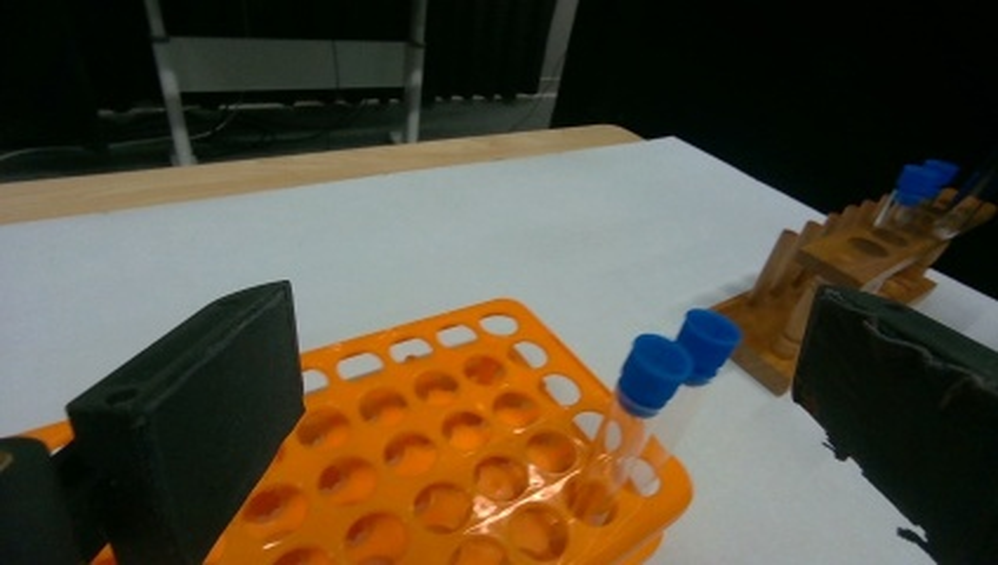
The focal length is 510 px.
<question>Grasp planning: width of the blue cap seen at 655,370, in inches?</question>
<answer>0.6</answer>
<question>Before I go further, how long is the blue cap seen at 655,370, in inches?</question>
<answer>0.9</answer>
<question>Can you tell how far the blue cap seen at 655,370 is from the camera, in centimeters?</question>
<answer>13.1</answer>
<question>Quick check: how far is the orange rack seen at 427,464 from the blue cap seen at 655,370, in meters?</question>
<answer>0.091</answer>
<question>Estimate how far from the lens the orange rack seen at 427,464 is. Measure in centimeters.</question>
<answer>17.9</answer>
